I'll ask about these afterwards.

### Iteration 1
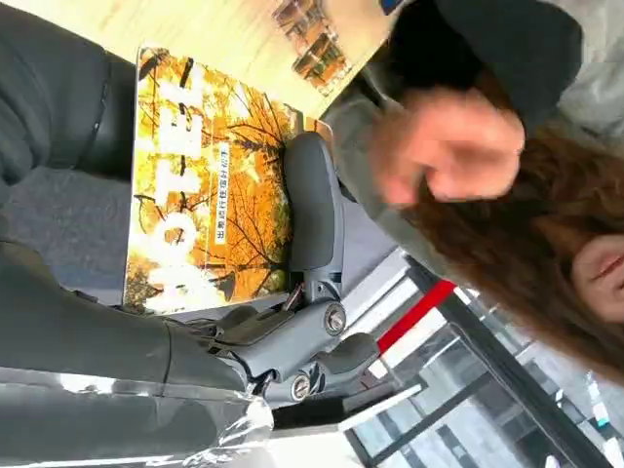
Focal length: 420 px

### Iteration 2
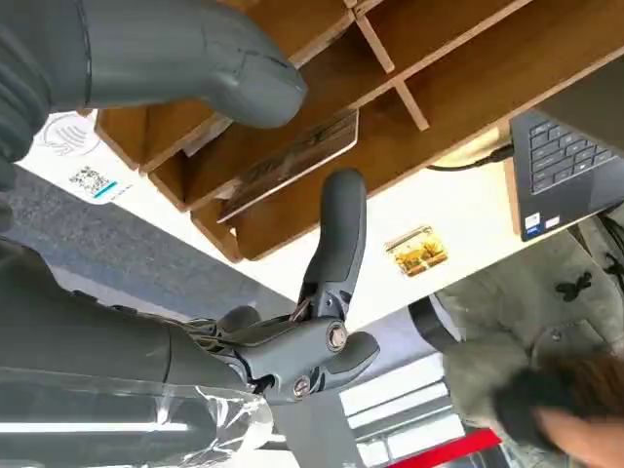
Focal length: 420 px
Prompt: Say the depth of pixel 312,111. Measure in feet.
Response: 0.5

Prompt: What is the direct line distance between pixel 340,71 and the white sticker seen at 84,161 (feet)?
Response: 0.6

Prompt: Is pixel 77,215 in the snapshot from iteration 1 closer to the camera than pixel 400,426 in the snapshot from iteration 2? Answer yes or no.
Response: Yes.

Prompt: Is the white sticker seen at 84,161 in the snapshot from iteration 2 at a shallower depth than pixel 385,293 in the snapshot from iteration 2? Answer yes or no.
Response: Yes.

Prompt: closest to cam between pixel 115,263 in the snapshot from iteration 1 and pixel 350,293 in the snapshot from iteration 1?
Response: pixel 115,263 in the snapshot from iteration 1

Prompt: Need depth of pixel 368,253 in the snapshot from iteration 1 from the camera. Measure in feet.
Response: 10.7

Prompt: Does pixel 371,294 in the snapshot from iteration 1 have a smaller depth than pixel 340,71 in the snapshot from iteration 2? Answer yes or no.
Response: No.

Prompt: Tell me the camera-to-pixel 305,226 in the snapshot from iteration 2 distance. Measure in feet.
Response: 0.6

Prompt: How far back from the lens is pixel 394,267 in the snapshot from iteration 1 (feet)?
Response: 11.9

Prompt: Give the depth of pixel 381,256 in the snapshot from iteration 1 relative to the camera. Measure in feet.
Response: 11.5

